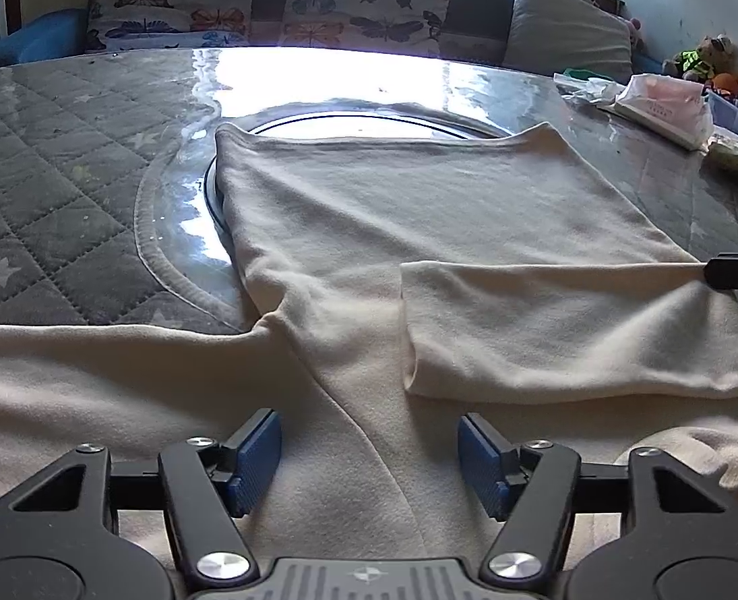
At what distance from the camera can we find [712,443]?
0.163 m

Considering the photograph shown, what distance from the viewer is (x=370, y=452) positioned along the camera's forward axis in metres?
0.163

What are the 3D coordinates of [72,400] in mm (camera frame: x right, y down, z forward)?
(-112, 38, 162)

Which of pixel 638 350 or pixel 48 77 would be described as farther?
pixel 48 77

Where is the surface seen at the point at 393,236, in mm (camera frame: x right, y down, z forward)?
(14, -34, 272)

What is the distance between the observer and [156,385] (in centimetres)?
17.5

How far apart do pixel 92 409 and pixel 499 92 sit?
0.524 meters

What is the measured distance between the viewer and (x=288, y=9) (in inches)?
62.26

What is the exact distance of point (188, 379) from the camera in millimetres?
177

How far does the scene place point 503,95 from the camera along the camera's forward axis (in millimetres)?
524

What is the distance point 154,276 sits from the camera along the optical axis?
8.93 inches

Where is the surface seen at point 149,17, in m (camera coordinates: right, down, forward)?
(-0.770, -0.993, 1.434)

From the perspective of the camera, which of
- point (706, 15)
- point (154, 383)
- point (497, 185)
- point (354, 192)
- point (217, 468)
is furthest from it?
point (706, 15)

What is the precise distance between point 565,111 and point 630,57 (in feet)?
5.763

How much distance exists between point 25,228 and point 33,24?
162.2 cm

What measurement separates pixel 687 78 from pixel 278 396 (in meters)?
2.171

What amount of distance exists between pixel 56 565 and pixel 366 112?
1.384 feet

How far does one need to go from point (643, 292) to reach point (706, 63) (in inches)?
80.30

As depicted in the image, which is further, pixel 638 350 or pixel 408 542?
pixel 638 350

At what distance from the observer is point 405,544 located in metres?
0.138

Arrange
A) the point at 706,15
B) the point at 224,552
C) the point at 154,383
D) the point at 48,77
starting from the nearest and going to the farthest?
the point at 224,552
the point at 154,383
the point at 48,77
the point at 706,15

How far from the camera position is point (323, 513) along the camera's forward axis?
0.144 meters

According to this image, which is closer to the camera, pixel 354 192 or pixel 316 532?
pixel 316 532
